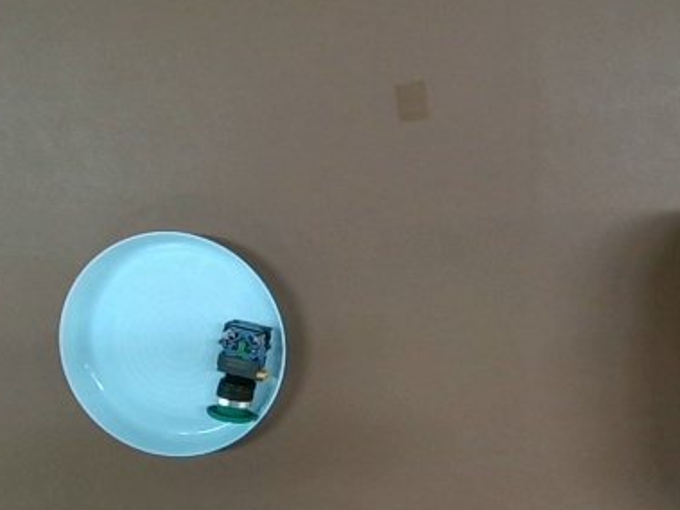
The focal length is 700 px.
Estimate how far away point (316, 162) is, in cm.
55.7
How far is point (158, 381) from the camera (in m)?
0.584
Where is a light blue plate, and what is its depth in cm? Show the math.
Position in the image: (149, 307)
Opposite edges: (172, 232), (172, 455)
Apparent size = 455 - 232 = 223 px
Physical size ≈ 18.4 cm
Distance from the camera = focal length * physical size / apparent size = 700 * 18.4 / 223 = 57.8 cm
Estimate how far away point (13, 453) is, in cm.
59.8
